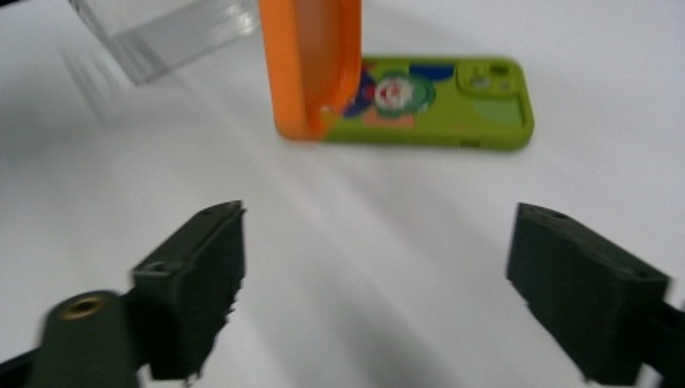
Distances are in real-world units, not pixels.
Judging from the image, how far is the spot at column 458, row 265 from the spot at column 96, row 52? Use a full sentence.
A straight line from the spot at column 458, row 265 to the spot at column 96, row 52 would be 0.356m long.
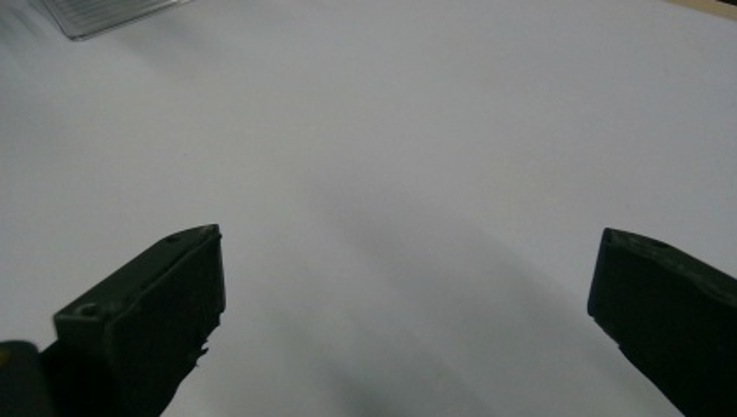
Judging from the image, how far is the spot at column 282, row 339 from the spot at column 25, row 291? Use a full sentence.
A straight line from the spot at column 282, row 339 to the spot at column 25, row 291 would be 0.112m long.
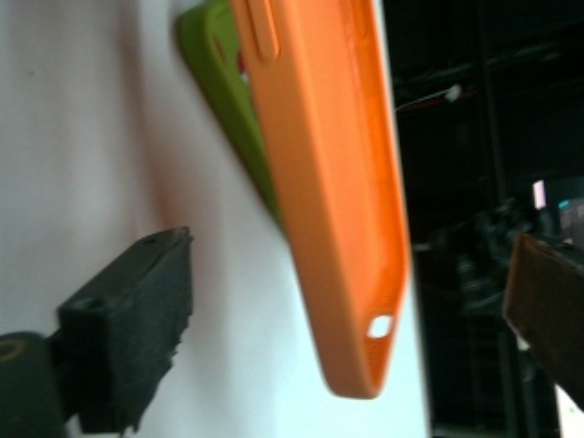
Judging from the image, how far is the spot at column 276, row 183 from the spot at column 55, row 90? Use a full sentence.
A straight line from the spot at column 276, row 183 to the spot at column 55, row 90 would be 0.075m long.
